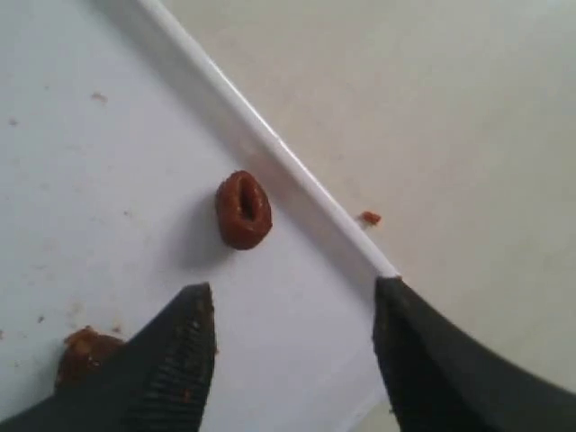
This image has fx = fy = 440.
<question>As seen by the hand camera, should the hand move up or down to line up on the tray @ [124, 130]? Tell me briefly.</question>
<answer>Up, in its own frame.</answer>
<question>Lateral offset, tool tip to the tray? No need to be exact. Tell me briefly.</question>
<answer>Should be 7 centimetres to the left.</answer>
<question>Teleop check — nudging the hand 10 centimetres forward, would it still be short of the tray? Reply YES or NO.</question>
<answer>NO</answer>
